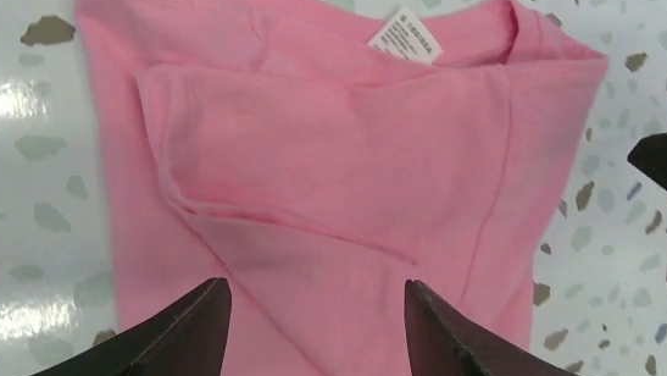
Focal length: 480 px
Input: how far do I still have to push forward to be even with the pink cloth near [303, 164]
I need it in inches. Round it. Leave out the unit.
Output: 3
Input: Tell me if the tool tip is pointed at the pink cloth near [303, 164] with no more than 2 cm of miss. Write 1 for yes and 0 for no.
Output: 0
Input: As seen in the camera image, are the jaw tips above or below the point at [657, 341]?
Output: above
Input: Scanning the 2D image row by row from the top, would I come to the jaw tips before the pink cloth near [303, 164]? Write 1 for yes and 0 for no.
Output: 0
